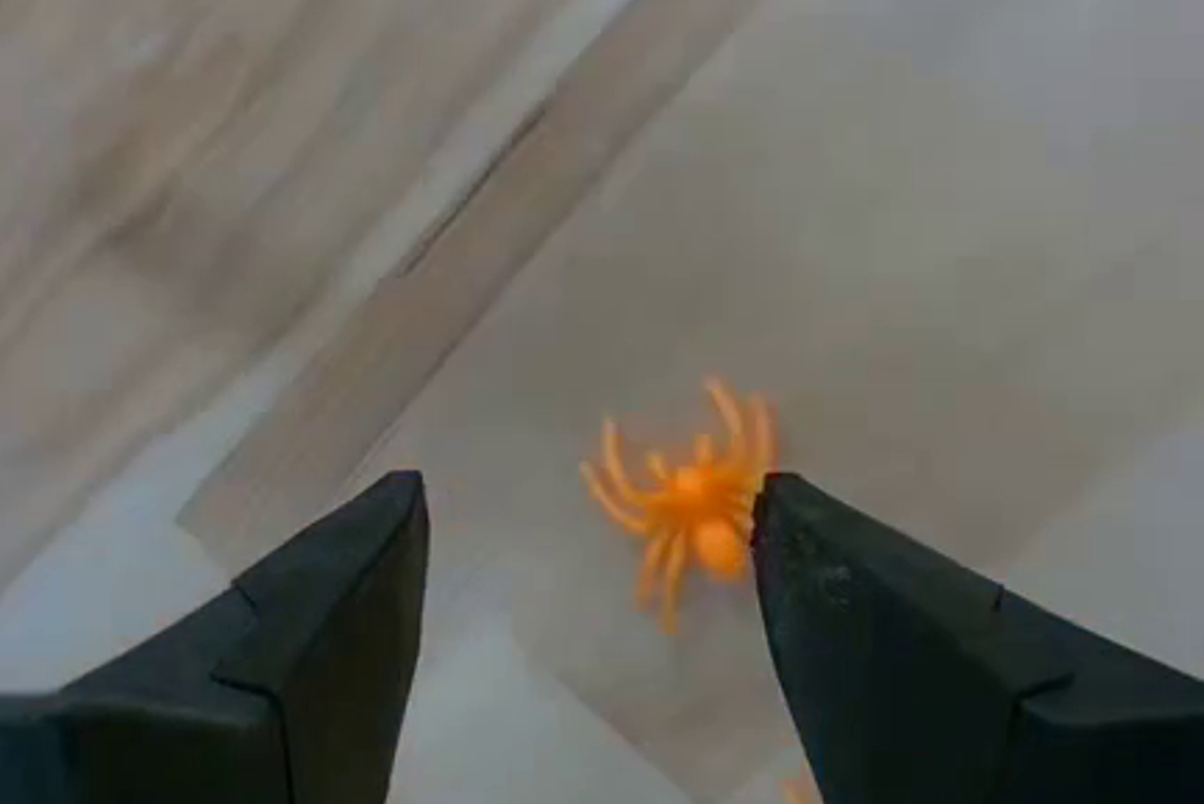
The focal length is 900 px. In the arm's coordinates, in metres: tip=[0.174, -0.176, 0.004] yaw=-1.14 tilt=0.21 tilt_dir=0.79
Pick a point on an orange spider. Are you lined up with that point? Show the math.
Orange spider: pixel (682, 504)
Where the gripper would land: (599, 482)
Offset right in the picture: about 0.011 m
Offset up in the picture: about -0.002 m
Picture right, in the arm's axes = (cos(yaw), sin(yaw)) = (cos(-1.14), sin(-1.14)) = (0.418, -0.909)
Picture up, in the arm's axes = (-sin(yaw), cos(yaw)) = (0.909, 0.418)
Move = offset right * picture right + offset up * picture up = 0.011 * (0.418, -0.909) + (-0.002) * (0.909, 0.418) = (0.003, -0.011) m
New position = tip + move = (0.174, -0.176) + (0.003, -0.011) = (0.177, -0.187) m
Distance to move = sqrt(0.003^2 + (-0.011)^2) = 0.011 m
Lined up (within 0.02 m)? 0.011 < 0.02, so yes
